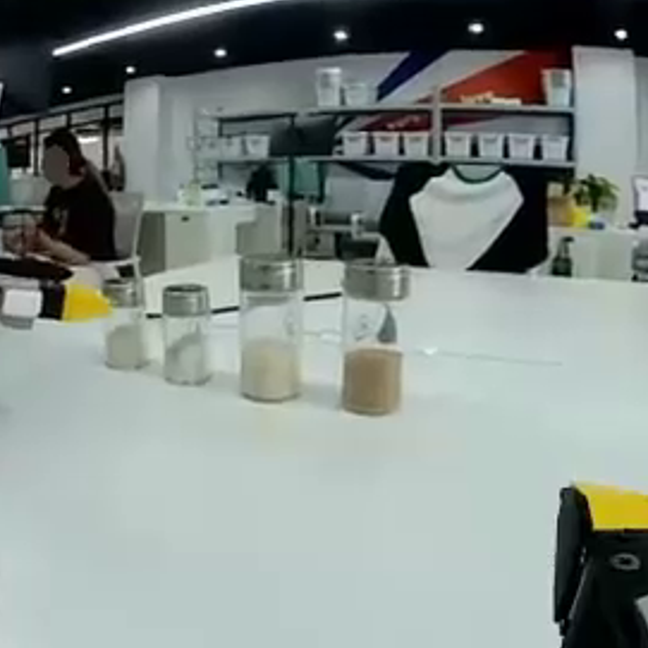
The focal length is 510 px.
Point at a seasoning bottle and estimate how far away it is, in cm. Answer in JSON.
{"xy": [266, 276], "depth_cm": 41.4}
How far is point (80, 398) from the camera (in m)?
0.426
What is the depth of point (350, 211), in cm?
509.9
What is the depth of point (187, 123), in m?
5.635
